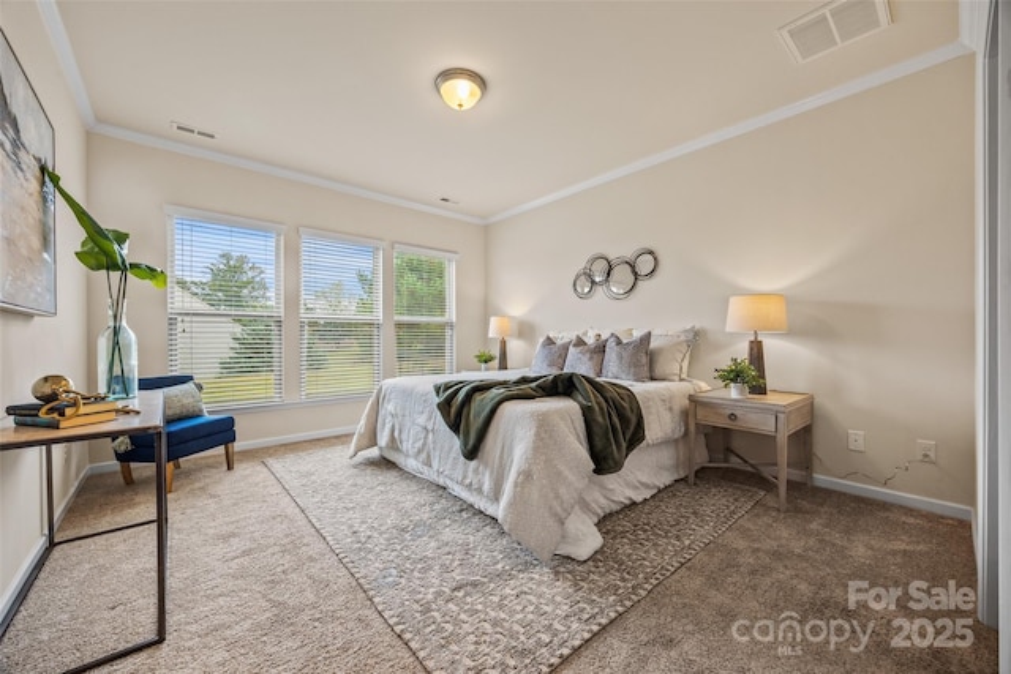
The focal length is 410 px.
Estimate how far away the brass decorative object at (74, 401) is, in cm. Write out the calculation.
Edge pixels: (32, 396), (106, 396)
Physical size ~ 26.5 cm
Size in the image = 106 - 32 = 74 px
Depth = focal length * physical size / size in the image = 410 * 26.5 / 74 = 146.8 cm
